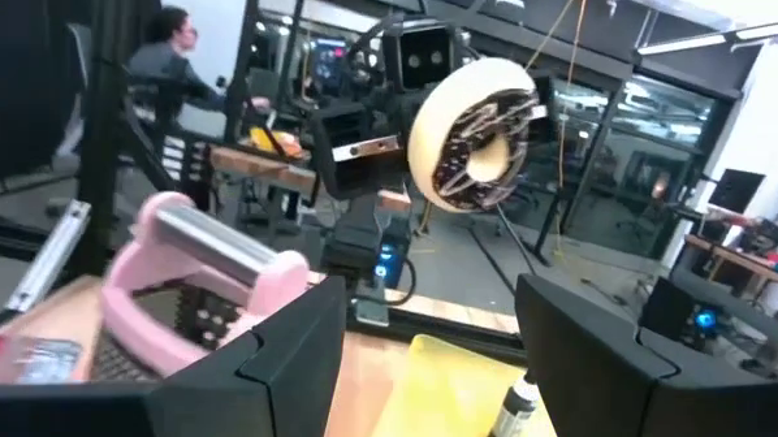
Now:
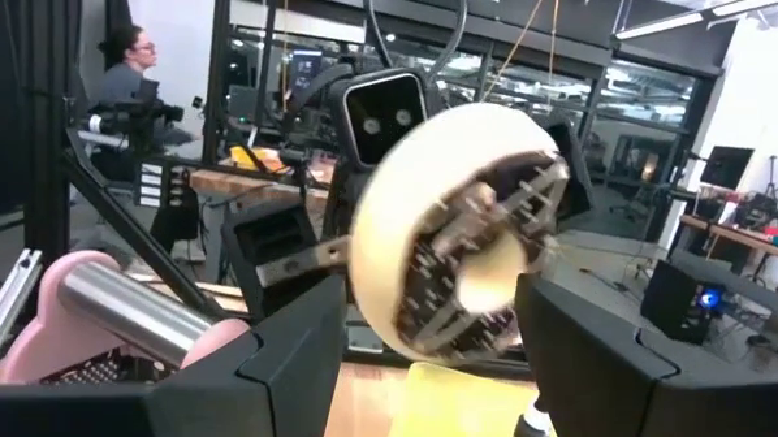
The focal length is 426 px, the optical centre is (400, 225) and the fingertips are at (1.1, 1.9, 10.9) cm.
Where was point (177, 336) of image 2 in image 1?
[250, 260]
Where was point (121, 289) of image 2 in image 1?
[203, 223]
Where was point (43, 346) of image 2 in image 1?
[140, 263]
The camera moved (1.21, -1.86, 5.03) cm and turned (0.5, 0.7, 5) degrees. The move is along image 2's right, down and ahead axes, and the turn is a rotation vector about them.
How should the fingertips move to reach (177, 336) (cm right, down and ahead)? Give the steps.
Same point in image 1: (250, 260)
Lens distortion: small
With the camera's turn undone = (250, 260) rotated by (-0.5, -0.7, -5) degrees = (248, 277)
Disparity in x = 248 - 177 = 71 px
Pixels from centre = 248 - 400 = -152 px
Depth = (focal length * move right - pixels from centre * move ahead) / disparity = (426 * 1.21 - (-152) * 5.03) / 71 = (515.46 - (-764.56)) / 71 = 1280.02 / 71 = 18.0 cm
Right of the camera = (x - centre x) * depth / focal length = (177 - 400) * 18.0 / 426 = -9.4 cm
Down from the camera = (y - centre y) * depth / focal length = (336 - 225) * 18.0 / 426 = 4.7 cm
Offset = (right, down, depth) - fingertips = (-9.4, 4.7, 18.0) - (1.1, 1.9, 10.9) = (-10.5, 2.8, 7.1) cm
Between the fingers? no
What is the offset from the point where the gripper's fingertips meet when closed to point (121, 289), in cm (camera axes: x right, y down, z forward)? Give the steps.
Same point in image 1: (203, 223)
Lens distortion: small
With the camera's turn undone = (203, 223) rotated by (-0.5, -0.7, -5) degrees = (197, 244)
Disparity in x = 197 - 121 = 76 px
Pixels from centre = 197 - 400 = -203 px
Depth = (focal length * move right - pixels from centre * move ahead) / disparity = (426 * 1.21 - (-203) * 5.03) / 76 = (515.46 - (-1021.09)) / 76 = 1536.55 / 76 = 20.2 cm
Right of the camera ~ -13.4 cm
Down from the camera ~ 3.1 cm
Offset = (right, down, depth) - fingertips = (-13.4, 3.1, 20.2) - (1.1, 1.9, 10.9) = (-14.5, 1.2, 9.3) cm
Between the fingers? no
